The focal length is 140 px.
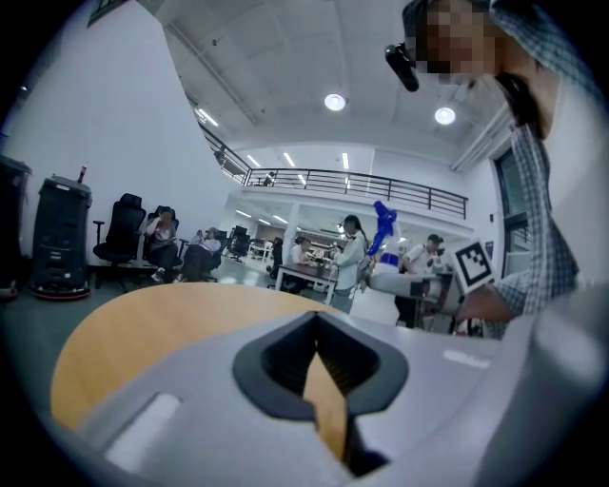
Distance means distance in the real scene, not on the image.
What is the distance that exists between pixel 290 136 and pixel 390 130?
2.99 m

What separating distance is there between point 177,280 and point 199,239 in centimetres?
81.1

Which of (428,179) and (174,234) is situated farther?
(428,179)

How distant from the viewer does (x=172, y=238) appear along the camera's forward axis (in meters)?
1.45

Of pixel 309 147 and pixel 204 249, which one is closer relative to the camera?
pixel 204 249

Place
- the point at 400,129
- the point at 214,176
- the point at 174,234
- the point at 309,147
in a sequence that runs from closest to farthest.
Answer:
the point at 174,234 → the point at 214,176 → the point at 400,129 → the point at 309,147

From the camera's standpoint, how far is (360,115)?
3.18m

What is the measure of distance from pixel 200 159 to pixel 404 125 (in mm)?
5108

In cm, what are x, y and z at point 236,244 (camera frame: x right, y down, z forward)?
(-227.7, 1.0, 443.8)

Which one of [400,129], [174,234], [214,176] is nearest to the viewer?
[174,234]

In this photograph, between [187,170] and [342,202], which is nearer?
[187,170]

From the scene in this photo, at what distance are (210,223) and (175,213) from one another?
26.93 inches

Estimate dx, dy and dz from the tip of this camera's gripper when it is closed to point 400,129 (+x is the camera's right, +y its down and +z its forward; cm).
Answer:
(266.8, -332.6, 287.6)

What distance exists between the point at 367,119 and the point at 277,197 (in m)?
3.51

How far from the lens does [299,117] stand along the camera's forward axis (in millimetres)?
3609

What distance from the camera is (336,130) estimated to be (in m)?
3.49

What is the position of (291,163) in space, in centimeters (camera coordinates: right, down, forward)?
(-57.5, -330.1, 532.6)

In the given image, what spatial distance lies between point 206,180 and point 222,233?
3.168 ft

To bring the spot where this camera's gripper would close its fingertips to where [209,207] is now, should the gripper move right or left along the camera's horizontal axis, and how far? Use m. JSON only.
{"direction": "left", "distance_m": 1.699}

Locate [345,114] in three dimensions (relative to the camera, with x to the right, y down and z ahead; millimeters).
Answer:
(1170, -3819, 3268)

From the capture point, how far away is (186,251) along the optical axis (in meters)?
1.54

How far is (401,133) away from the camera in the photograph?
9.864ft

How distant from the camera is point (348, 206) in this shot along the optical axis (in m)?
3.23

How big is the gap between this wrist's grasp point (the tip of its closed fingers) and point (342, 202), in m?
3.44

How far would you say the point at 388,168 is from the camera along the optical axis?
3.46 m

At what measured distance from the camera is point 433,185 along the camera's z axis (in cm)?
303.0
